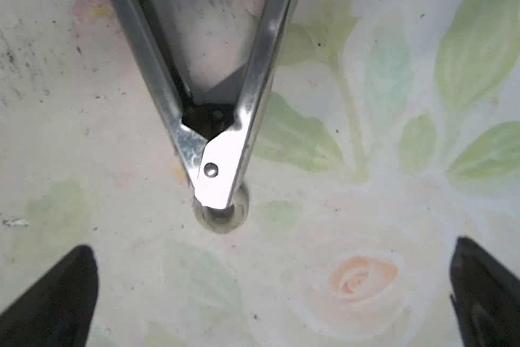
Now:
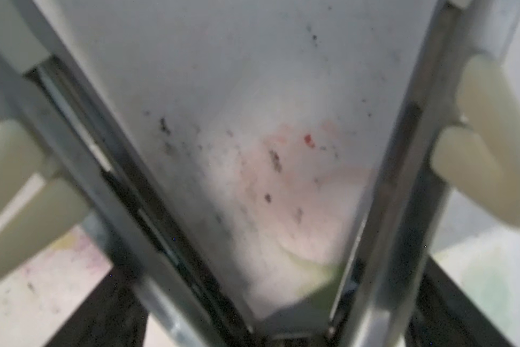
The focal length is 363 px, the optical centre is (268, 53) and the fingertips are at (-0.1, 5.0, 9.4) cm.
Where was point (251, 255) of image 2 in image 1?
[227, 18]
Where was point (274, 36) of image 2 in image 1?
out of view
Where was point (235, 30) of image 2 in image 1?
out of view
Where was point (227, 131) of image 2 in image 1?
out of view
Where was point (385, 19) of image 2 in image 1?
out of view
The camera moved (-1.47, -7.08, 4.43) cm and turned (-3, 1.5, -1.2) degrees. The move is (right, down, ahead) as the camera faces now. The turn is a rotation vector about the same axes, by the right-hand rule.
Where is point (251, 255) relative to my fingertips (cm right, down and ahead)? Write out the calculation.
In image 1: (227, 18)
Lens distortion: small
Corrected for the turn = (227, 18) rotated by (3, -1.5, 1.2) degrees = (218, -2)
Shift in y = -2 − 255 = -257 px
Pixels from centre = -2 − 53 = -55 px
Depth = (focal length × move down − pixels from centre × move ahead) ÷ shift = (363 × (-7.08) − (-55) × 4.43) ÷ (-257) = (-2570.04 − (-243.65)) ÷ (-257) = -2326.39 ÷ (-257) = 9.1 cm
Right of the camera ≈ -0.4 cm
Down from the camera ≈ 4.7 cm
Offset = (right, down, depth) − fingertips = (-0.4, 4.7, 9.1) − (-0.1, 5.0, 9.4) = (-0.3, -0.3, -0.3) cm
Is that point where the fingertips would close? yes
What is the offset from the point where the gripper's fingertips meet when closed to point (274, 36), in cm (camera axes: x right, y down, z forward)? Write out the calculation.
In image 1: out of view, so can't triangulate
Estimated depth ≈ 8.0 cm
Right of the camera = (x − centre x) × depth ÷ focal length = (274 − 268) × 8.0 ÷ 363 = 0.1 cm
Down from the camera = (y − centre y) × depth ÷ focal length = (36 − 53) × 8.0 ÷ 363 = -0.4 cm
Offset = (right, down, depth) − fingertips = (0.1, -0.4, 8.0) − (-0.1, 5.0, 9.4) = (0.2, -5.4, -1.4) cm
Is that point where the fingertips would close? no
